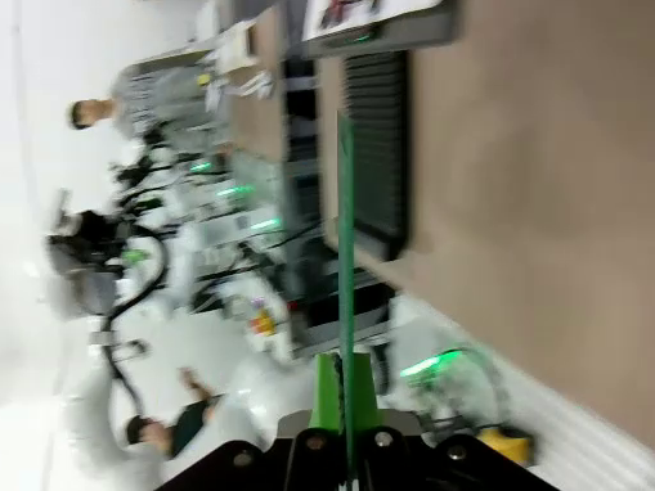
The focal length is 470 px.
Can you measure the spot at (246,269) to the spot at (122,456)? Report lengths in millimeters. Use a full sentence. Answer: The segment joining the spot at (246,269) and the spot at (122,456) has a length of 1826 mm.
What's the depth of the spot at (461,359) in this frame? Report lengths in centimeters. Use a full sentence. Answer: The range from the camera to the spot at (461,359) is 86.4 cm.
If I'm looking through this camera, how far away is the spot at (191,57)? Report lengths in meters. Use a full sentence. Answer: The spot at (191,57) is at a depth of 1.883 m.
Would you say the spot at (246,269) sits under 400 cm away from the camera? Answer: yes
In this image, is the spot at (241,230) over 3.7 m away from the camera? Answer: no
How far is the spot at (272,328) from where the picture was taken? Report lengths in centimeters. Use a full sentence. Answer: The camera sees the spot at (272,328) at a depth of 214.2 cm.
